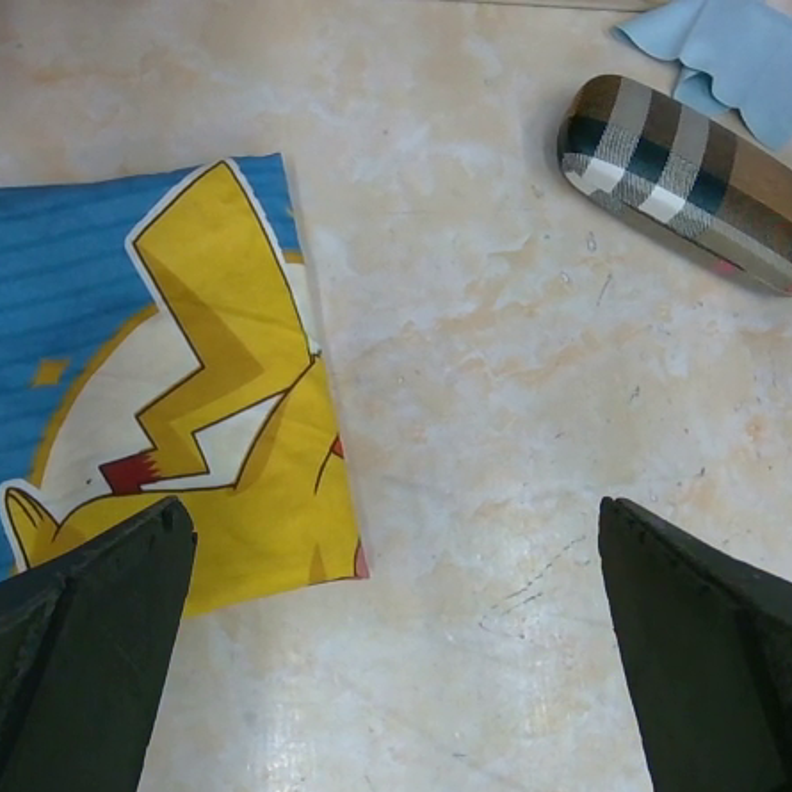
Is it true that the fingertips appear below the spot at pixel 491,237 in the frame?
Yes.
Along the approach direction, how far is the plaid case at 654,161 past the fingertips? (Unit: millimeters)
It's 227 mm.
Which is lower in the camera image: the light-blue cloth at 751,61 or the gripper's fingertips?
The gripper's fingertips are lower in the camera image.
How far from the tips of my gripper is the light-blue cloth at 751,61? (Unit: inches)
roughly 14.9 in
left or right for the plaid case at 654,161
Right, no doubt.
